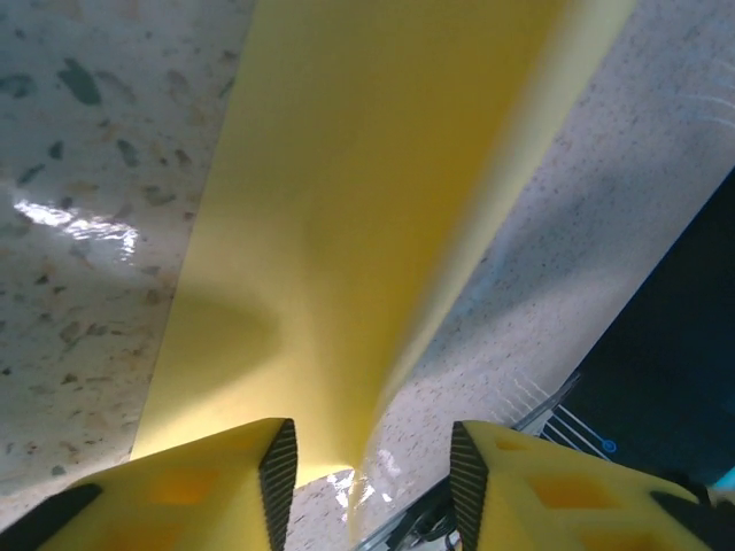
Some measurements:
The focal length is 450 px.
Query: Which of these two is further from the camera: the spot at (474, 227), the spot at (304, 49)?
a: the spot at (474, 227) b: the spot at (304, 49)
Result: a
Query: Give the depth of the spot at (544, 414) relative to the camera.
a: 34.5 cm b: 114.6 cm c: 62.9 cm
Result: c
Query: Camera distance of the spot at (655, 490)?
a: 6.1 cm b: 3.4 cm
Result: a
